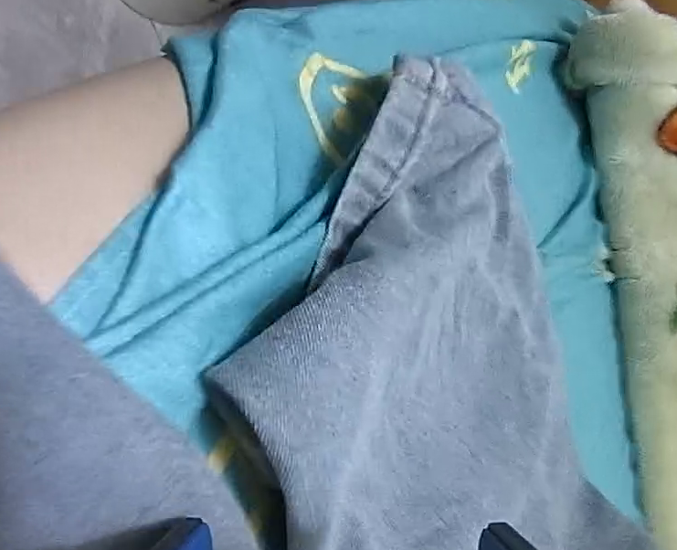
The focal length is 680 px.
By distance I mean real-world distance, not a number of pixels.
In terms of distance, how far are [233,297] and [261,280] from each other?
0.013 m

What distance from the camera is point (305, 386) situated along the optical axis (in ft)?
0.604

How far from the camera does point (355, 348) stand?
198mm

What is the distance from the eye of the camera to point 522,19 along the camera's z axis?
0.488 meters

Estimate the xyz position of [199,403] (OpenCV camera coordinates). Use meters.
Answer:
(-0.039, 0.036, 0.187)

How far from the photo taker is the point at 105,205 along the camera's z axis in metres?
0.204

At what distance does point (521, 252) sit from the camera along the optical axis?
28.9 cm

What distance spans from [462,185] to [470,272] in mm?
34

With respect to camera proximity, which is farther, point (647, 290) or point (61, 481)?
point (647, 290)

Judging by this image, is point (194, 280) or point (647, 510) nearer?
point (194, 280)

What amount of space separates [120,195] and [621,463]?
17.19 inches

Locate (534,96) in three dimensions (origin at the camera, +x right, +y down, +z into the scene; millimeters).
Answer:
(140, -132, 469)

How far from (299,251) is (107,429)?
0.095m

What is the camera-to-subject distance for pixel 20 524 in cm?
13.0

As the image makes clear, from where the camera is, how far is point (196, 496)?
163 mm

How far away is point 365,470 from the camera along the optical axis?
7.90 inches

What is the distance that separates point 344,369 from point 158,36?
638mm

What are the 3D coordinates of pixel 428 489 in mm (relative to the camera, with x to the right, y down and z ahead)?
(32, 75, 229)

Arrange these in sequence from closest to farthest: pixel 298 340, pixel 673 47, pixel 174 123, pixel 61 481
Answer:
1. pixel 61 481
2. pixel 298 340
3. pixel 174 123
4. pixel 673 47

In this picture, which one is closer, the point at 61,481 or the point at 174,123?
the point at 61,481

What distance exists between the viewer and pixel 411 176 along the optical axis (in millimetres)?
247

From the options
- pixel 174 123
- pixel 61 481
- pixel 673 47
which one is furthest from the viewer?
pixel 673 47

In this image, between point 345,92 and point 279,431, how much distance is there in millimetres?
176
